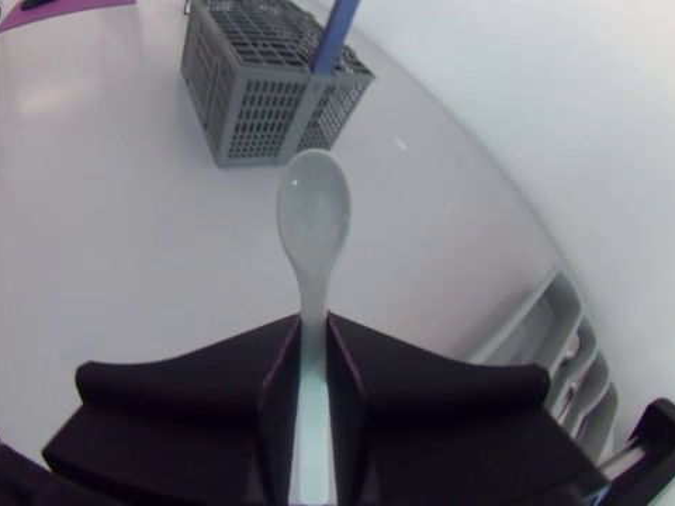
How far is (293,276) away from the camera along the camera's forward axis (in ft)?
0.909

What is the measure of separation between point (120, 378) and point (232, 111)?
0.821 ft

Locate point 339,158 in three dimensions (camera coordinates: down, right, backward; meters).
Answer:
(-0.118, 0.003, -0.386)

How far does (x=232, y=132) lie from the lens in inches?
10.18

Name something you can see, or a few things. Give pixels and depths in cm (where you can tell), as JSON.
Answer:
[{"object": "basket", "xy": [267, 85], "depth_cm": 22.6}, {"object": "spoon", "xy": [312, 210]}, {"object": "tray", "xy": [557, 353], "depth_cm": 31.2}]

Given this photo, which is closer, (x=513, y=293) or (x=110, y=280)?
(x=110, y=280)

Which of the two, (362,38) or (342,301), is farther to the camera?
(362,38)

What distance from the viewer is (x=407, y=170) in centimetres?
43.5

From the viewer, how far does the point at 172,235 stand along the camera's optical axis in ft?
0.805

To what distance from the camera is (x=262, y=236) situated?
0.929 ft

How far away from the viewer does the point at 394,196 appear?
39.2 cm

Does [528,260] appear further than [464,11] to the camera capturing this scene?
No

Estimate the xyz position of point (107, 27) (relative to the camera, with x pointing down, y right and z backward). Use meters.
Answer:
(-0.396, -0.401, -0.345)

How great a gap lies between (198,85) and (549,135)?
62.0cm

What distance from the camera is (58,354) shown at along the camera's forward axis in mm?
156

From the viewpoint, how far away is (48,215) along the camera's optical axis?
0.194 metres

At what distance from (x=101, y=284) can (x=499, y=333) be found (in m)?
0.361

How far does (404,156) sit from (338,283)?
252mm
